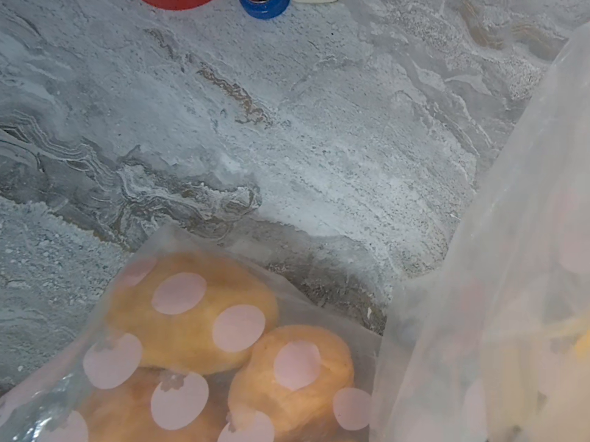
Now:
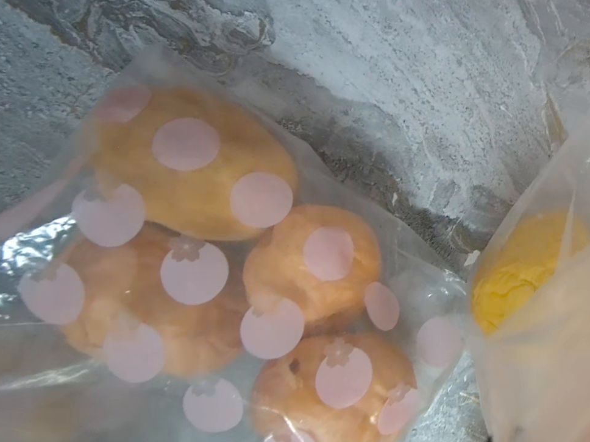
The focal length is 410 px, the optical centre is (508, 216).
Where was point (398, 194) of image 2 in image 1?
[372, 308]
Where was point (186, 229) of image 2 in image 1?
[179, 366]
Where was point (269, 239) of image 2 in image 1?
[248, 362]
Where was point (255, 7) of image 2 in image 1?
[245, 182]
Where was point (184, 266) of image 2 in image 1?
[171, 395]
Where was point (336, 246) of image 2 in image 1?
[304, 357]
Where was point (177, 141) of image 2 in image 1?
[171, 291]
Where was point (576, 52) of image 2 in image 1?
[507, 157]
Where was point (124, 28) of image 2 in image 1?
[147, 219]
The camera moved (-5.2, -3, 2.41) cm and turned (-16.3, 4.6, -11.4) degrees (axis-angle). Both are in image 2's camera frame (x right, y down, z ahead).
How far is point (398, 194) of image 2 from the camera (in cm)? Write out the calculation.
Same point in image 1: (372, 308)
Lens distortion: small
Corrected for the turn = (372, 308) rotated by (16.3, -4.6, 11.4) degrees = (332, 159)
Disparity in x = 332 - 398 = -66 px
Pixels from centre = 332 - 508 = -176 px
Depth = (focal length · move right - pixels from centre · move ahead) / disparity = (410 · (-5.2) - (-176) · 2.41) / (-66) = (-2132 - (-424.16)) / (-66) = -1707.84 / (-66) = 25.9 cm
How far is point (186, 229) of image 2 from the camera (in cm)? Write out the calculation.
Same point in image 1: (179, 366)
Lens distortion: small, but non-square pixels can throw off triangulation
Estimated depth ≈ 17.6 cm
